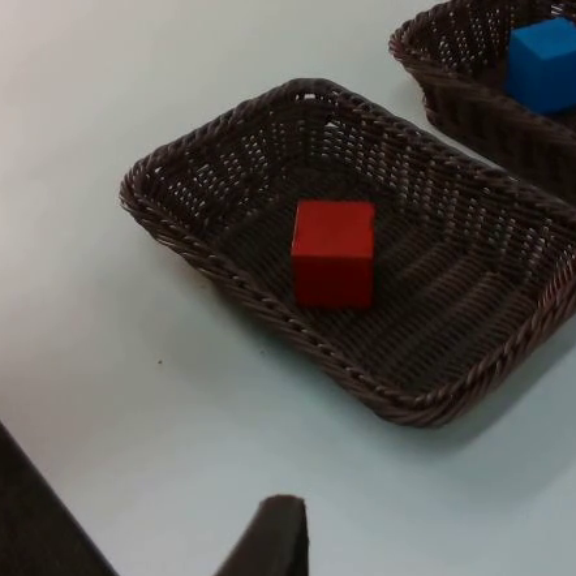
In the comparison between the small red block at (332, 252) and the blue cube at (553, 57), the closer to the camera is the small red block.
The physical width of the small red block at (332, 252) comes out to 5cm.
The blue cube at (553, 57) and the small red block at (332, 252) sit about 26cm from each other.
